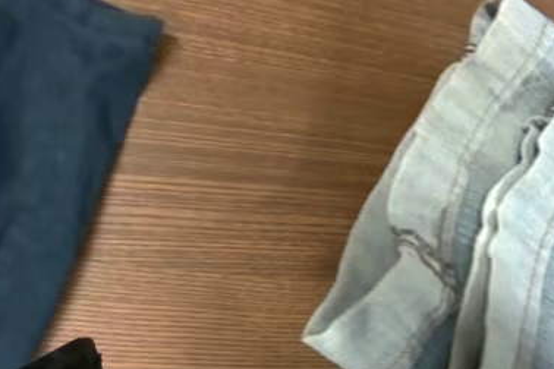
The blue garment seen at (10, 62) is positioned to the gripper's left.
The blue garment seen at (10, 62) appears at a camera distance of 18.6 centimeters.
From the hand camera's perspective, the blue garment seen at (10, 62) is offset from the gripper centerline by 3.7 centimeters up.
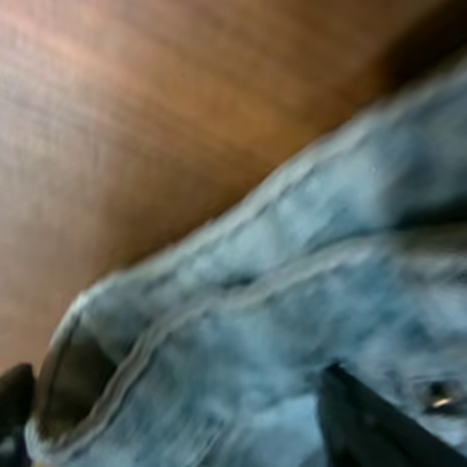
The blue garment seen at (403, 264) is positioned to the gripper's right.
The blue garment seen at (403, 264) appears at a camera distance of 6.2 centimeters.
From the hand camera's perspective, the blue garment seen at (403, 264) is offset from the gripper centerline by 4.1 centimeters up.
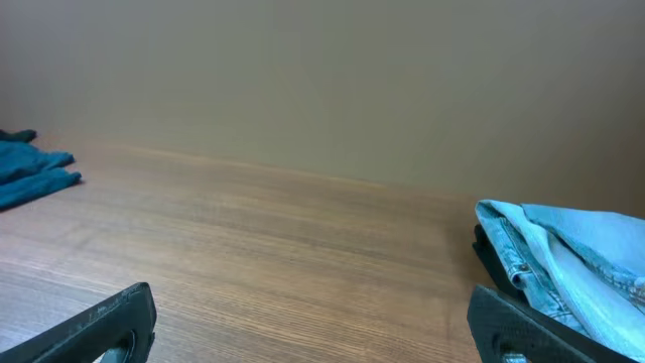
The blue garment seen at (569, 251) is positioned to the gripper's right.
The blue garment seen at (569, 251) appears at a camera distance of 34.4 centimeters.
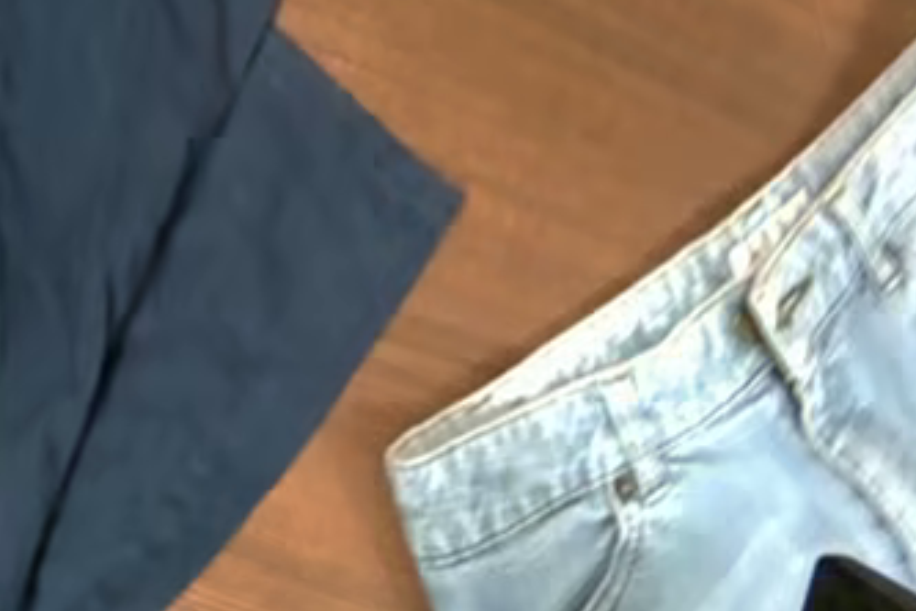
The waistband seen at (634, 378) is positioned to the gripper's right.
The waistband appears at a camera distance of 35.7 centimeters.
